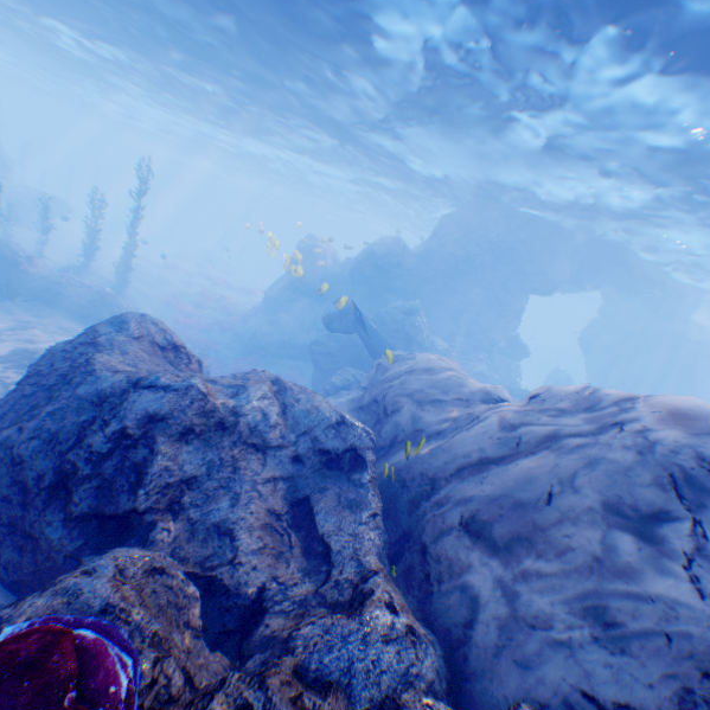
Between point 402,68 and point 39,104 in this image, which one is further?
point 39,104

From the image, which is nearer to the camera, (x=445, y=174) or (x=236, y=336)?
(x=445, y=174)

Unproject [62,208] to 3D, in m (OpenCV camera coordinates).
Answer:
(-24.54, -12.35, 32.12)

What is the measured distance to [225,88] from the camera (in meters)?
21.6

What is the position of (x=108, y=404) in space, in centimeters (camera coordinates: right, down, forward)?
(-290, 59, 450)

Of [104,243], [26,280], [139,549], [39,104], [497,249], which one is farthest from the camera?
[39,104]

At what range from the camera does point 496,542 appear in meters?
3.97

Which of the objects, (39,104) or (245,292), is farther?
(39,104)

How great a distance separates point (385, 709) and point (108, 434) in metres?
3.62

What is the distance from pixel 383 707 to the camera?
8.47 ft

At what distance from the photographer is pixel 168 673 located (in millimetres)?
2387

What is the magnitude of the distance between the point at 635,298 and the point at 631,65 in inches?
982

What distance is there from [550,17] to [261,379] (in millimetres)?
10689

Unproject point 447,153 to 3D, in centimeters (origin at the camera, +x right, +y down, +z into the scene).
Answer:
(478, -1038, 1946)

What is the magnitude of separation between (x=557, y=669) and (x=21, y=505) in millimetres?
5302

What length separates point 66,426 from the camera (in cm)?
437

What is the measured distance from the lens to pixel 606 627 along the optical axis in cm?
308

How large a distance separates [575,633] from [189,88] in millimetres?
30873

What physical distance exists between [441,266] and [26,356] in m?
21.5

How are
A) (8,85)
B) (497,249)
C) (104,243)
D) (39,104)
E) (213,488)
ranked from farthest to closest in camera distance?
(39,104) > (8,85) > (104,243) > (497,249) > (213,488)

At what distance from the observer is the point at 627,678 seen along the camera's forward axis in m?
2.79

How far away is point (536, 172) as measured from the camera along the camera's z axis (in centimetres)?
1785

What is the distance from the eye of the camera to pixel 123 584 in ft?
9.19
